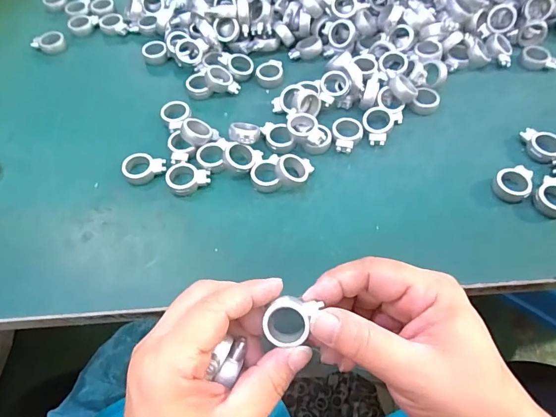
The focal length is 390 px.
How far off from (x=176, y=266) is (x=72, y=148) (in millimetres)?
157

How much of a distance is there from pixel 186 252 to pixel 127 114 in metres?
0.160

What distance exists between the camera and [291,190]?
0.312 m

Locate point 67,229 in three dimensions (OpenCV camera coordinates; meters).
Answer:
(-0.159, 0.016, 0.296)

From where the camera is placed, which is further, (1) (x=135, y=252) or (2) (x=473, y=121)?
(2) (x=473, y=121)

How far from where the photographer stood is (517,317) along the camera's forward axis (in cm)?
91.4

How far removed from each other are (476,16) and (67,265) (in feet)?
1.384

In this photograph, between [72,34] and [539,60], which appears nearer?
[539,60]

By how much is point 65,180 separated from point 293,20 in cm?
25.8

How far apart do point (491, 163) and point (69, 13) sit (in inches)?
18.04

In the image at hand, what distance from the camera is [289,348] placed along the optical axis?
204mm

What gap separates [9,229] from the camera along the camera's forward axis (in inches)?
11.70

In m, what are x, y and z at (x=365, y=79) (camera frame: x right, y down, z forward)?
(0.077, -0.112, 0.343)

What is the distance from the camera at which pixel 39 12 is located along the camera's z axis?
0.453 meters

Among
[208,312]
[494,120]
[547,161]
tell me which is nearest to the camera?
[208,312]

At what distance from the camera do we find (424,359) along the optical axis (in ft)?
0.595

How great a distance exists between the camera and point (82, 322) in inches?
10.47

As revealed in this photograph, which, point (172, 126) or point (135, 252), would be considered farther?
point (172, 126)

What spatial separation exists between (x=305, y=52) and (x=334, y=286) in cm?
26.6

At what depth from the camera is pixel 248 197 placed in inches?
12.21

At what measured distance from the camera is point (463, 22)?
14.78 inches

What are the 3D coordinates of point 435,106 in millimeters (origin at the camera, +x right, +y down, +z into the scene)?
(138, -90, 346)

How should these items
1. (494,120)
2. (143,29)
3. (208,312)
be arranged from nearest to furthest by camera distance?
1. (208,312)
2. (494,120)
3. (143,29)
